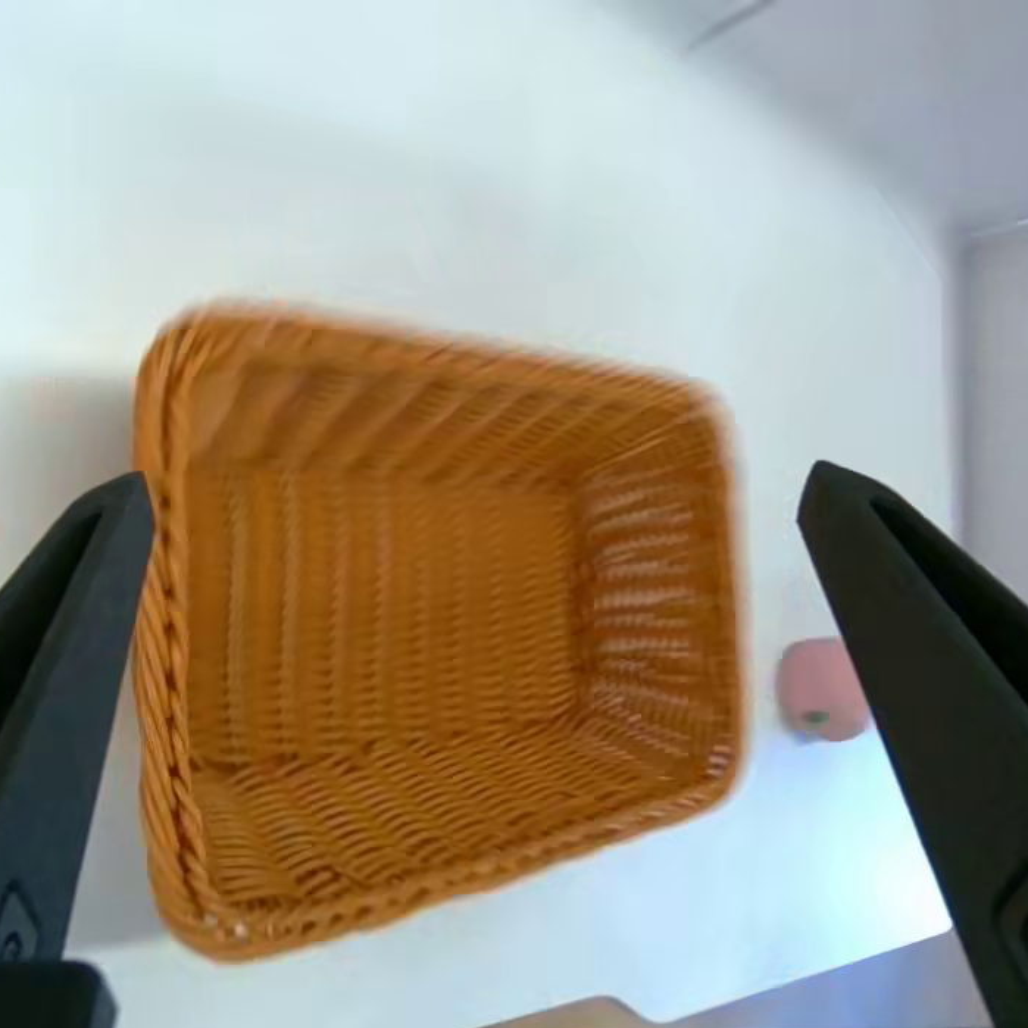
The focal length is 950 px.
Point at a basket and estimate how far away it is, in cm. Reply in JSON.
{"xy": [436, 644], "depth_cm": 42.5}
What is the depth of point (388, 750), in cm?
40.5
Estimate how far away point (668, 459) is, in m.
0.447
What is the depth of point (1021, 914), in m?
0.081
